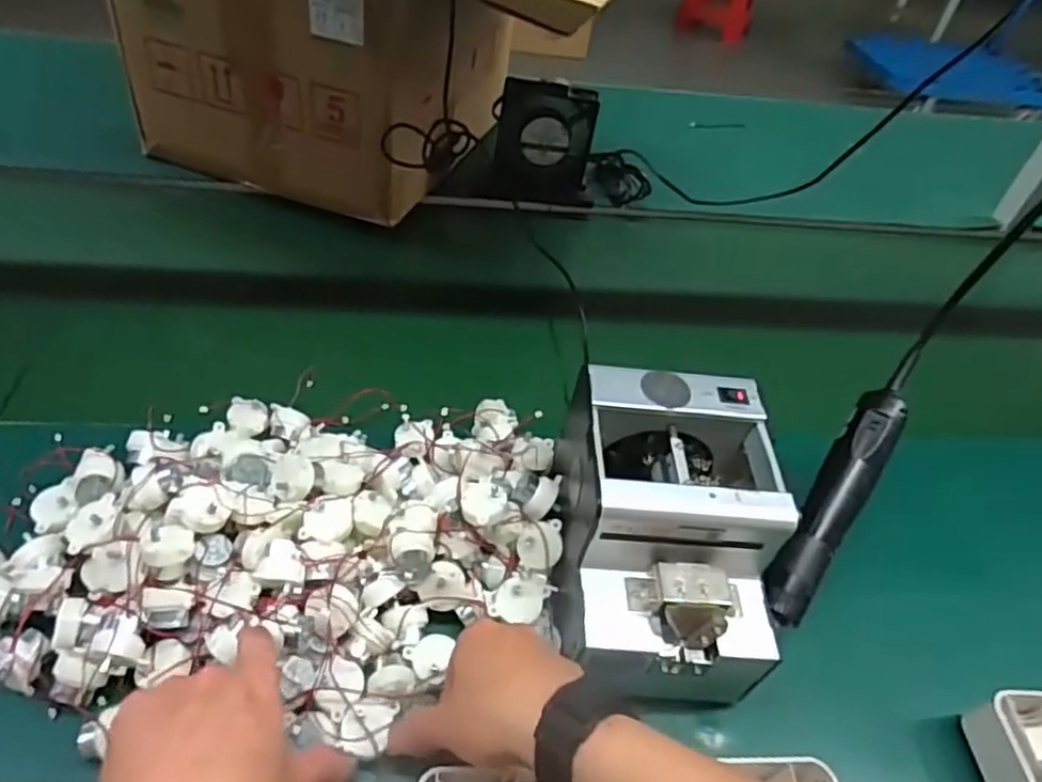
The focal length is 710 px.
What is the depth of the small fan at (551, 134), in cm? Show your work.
Edge pixels: (551, 81), (538, 202)
Real span across the line of sight ≈ 15.6 cm
Span in the image = √((551 − 538)² + (202 − 81)²) = 122 px
Depth = focal length × real span / span in the image = 710 × 15.6 / 122 = 90.8 cm
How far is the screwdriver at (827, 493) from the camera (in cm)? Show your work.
Edge pixels: (892, 391), (773, 618)
Real span across the line of sight ≈ 19.3 cm
Span in the image = √((892 − 773)² + (618 − 391)²) = 256 px
Depth = focal length × real span / span in the image = 710 × 19.3 / 256 = 53.5 cm
